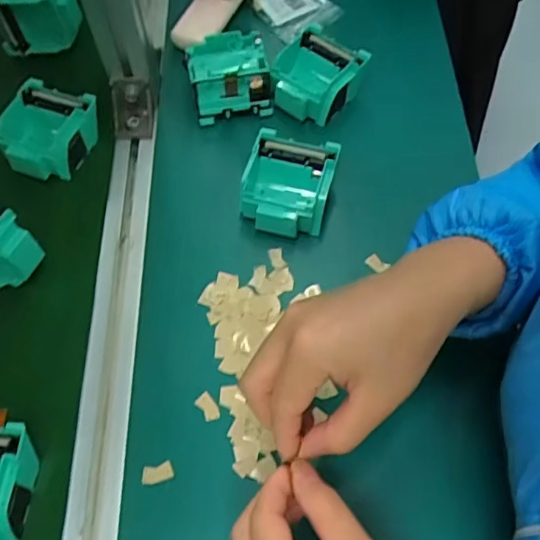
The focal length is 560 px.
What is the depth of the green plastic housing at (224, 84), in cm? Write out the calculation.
Endpoints: (215, 34), (228, 118)
True size ≈ 7.8 cm
Size in the image = √((228 - 215)² + (118 - 34)²) = 85 px
Distance = focal length · true size / size in the image = 560 · 7.8 / 85 = 51.4 cm
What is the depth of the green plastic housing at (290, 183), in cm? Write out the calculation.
Endpoints: (297, 141), (273, 234)
True size ≈ 8.2 cm
Size in the image = √((297 - 273)² + (234 - 141)²) = 96 px
Distance = focal length · true size / size in the image = 560 · 8.2 / 96 = 47.8 cm
